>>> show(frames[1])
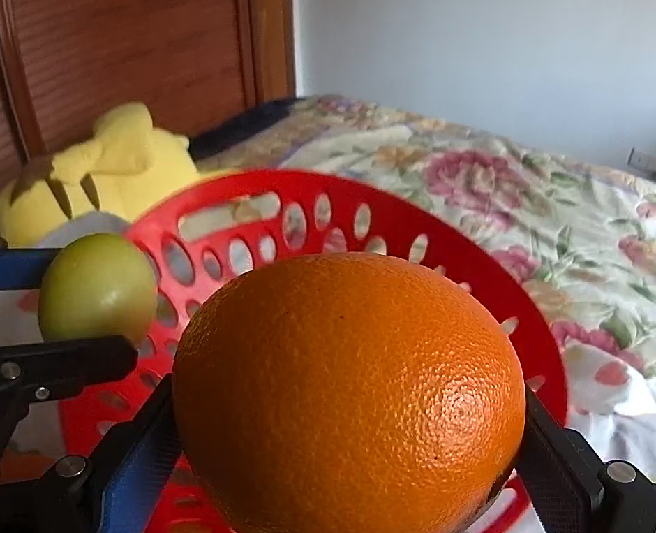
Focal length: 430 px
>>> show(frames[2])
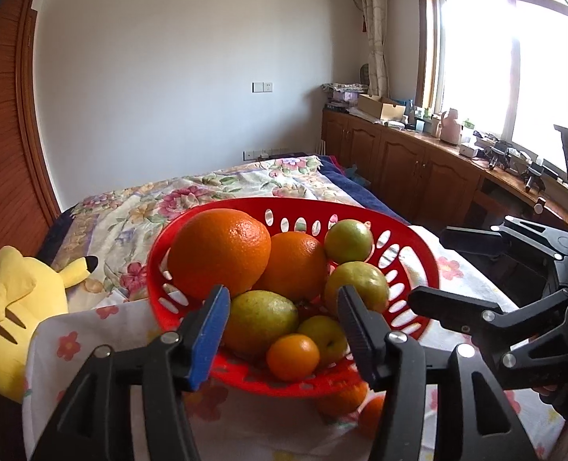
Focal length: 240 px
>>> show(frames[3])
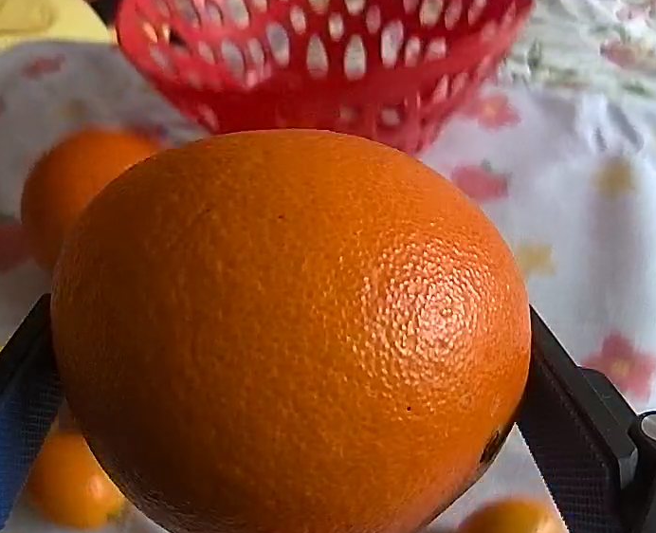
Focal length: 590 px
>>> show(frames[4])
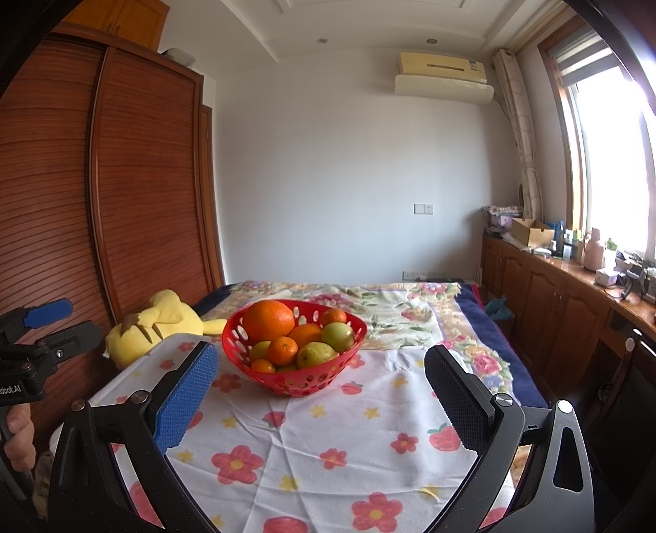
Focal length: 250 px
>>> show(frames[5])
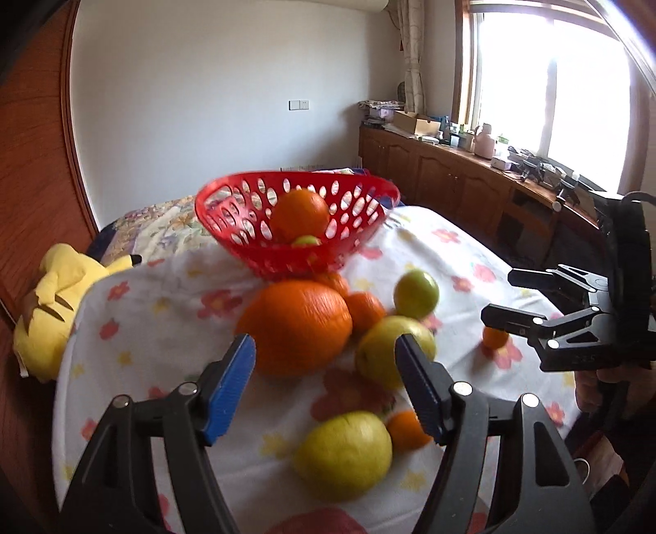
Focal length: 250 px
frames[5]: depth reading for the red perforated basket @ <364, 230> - 22.5 centimetres
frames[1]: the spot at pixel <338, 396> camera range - 6.9 centimetres
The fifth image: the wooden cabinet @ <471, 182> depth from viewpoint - 122.1 centimetres
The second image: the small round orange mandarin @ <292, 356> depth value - 15.5 centimetres
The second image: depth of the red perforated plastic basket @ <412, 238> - 21.3 centimetres
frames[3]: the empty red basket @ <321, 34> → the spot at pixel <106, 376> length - 37.6 centimetres
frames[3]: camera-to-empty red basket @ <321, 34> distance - 40.2 centimetres
